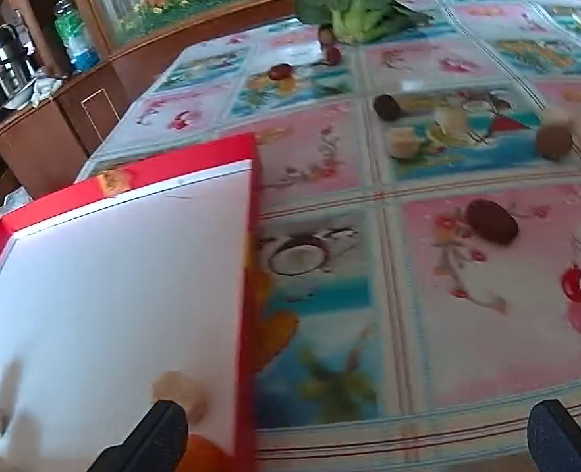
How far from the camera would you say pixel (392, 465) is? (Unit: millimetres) Around 127 millimetres.
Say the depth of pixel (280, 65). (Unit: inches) Approximately 16.8 inches.
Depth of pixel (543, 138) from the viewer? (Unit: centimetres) It's roughly 21.8 centimetres from the lens.
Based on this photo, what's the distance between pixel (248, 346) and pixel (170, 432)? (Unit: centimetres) They're about 7.5 centimetres apart.
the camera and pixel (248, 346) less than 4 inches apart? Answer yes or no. no
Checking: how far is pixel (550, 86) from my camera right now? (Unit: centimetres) About 29.6 centimetres from the camera.
